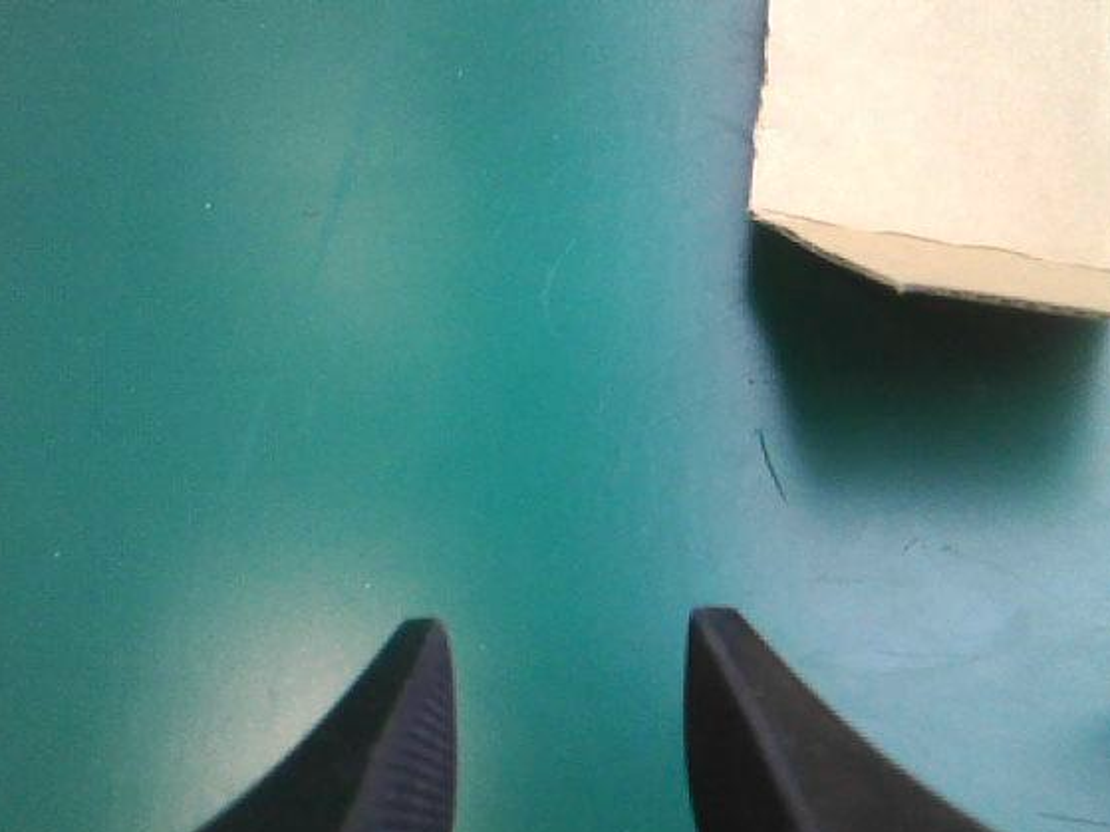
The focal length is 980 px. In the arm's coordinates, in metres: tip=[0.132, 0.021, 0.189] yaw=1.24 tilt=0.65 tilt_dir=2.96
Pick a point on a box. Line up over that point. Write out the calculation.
Box: pixel (956, 141)
Where the gripper would land: (623, 696)
Offset right in the picture: about 0.094 m
Offset up in the picture: about 0.139 m
Picture right, in the arm's axes = (cos(yaw), sin(yaw)) = (cos(1.24), sin(1.24)) = (0.325, 0.946)
Picture up, in the arm's axes = (-sin(yaw), cos(yaw)) = (-0.946, 0.325)
Move = offset right * picture right + offset up * picture up = 0.094 * (0.325, 0.946) + 0.139 * (-0.946, 0.325) = (-0.101, 0.134) m
Target = tip + move = (0.132, 0.021) + (-0.101, 0.134) = (0.031, 0.155) m
Distance to move = sqrt((-0.101)^2 + 0.134^2) = 0.168 m
Lined up before moving (within 0.02 m)? 0.168 >= 0.02, so no
